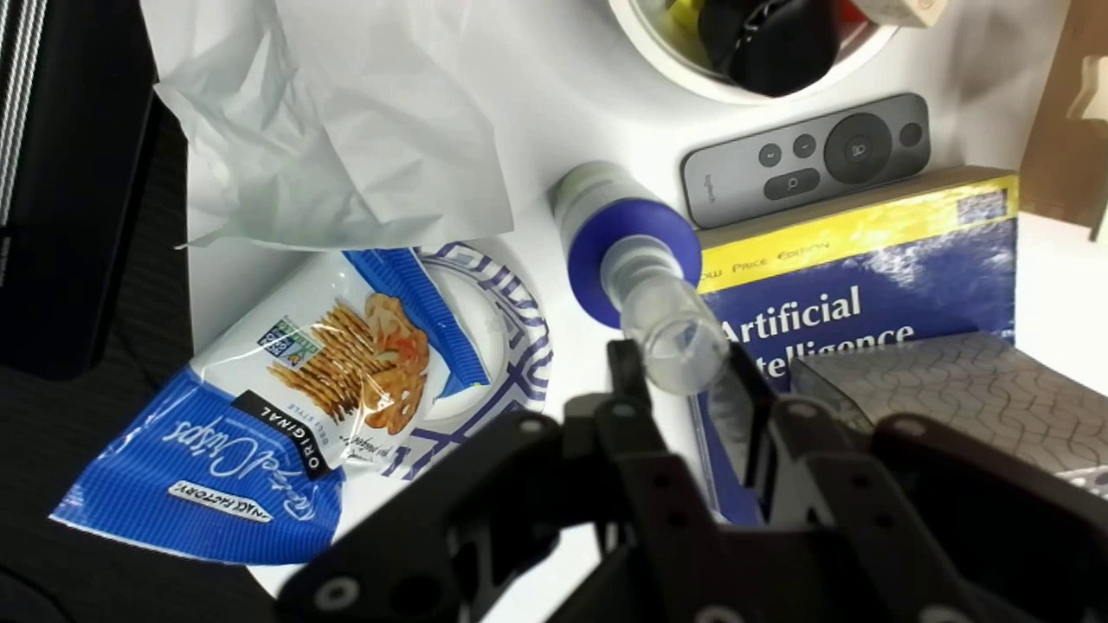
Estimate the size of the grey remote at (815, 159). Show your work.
True size ≈ 14.0 cm
Endpoints: (685, 195), (928, 129)
Size in the image = √((928 − 685)² + (195 − 129)²) = 252 px
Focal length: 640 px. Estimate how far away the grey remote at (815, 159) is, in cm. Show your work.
Distance from the camera = focal length × true size ÷ size in the image = 640 × 14.0 ÷ 252 = 35.6 cm
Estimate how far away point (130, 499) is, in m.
0.278
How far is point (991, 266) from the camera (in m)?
0.342
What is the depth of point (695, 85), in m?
0.292
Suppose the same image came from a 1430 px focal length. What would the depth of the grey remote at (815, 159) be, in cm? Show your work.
Distance from the camera = focal length × true size ÷ size in the image = 1430 × 14.0 ÷ 252 = 79.4 cm
